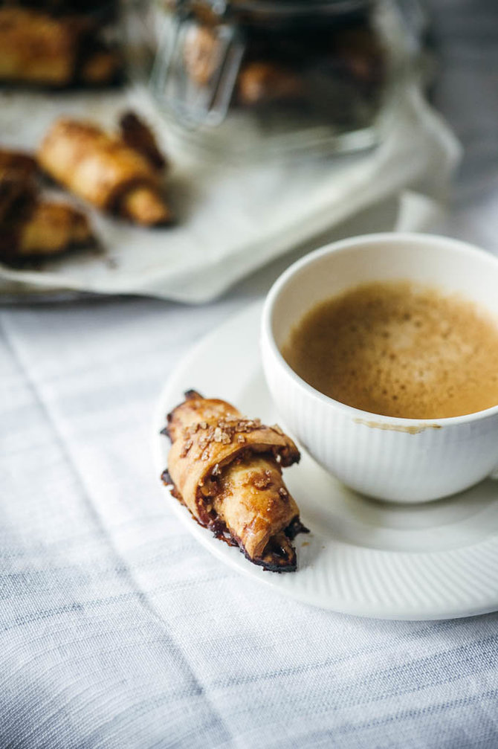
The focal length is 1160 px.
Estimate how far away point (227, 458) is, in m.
0.340
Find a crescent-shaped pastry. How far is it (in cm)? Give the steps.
Position in the image: (234, 478)
Edge pixels: (185, 395), (293, 570)
Size in the image = √((293 - 185)² + (570 - 395)²) = 206 px
Actual size ≈ 6.0 cm
Depth = focal length × actual size / size in the image = 1160 × 6.0 / 206 = 33.8 cm
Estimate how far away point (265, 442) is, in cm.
34.4
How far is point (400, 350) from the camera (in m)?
0.387
